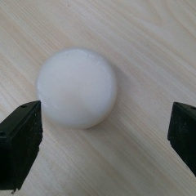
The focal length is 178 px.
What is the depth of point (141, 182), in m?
0.157
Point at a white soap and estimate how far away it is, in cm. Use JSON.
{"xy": [76, 87], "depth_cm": 13.3}
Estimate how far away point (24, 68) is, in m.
0.174
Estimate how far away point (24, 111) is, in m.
0.082
